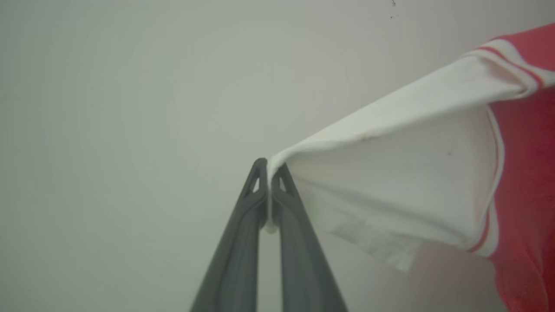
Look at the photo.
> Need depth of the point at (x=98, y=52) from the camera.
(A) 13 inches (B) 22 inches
(A)
